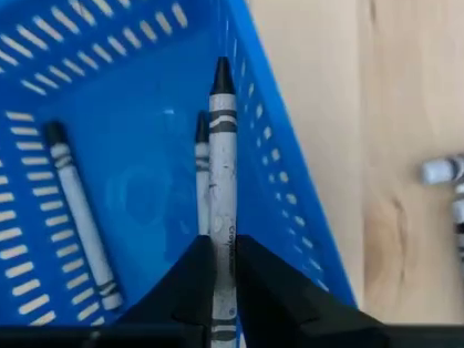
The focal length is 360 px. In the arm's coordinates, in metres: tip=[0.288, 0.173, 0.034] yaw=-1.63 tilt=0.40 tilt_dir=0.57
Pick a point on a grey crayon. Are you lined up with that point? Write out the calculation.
Grey crayon: pixel (223, 196)
Spot straight below the gripper: (245, 227)
Offset right in the image ≈ -0.001 m
Offset up in the image ≈ 0.016 m
Image right, in the arm's axes = (cos(yaw), sin(yaw)) = (cos(-1.63), sin(-1.63)) = (-0.059, -0.998)
Image up, in the arm's axes = (-sin(yaw), cos(yaw)) = (0.998, -0.059)
Move = offset right × image right + offset up × image up = -0.001 × (-0.059, -0.998) + 0.016 × (0.998, -0.059) = (0.016, 0.000) m
Goal = tip + move = (0.288, 0.173) + (0.016, 0.000) = (0.304, 0.173) m
Length of the move = √(0.016² + 0.000²) = 0.016 m
Lined up (within 0.02 m)? 0.016 < 0.02, so yes
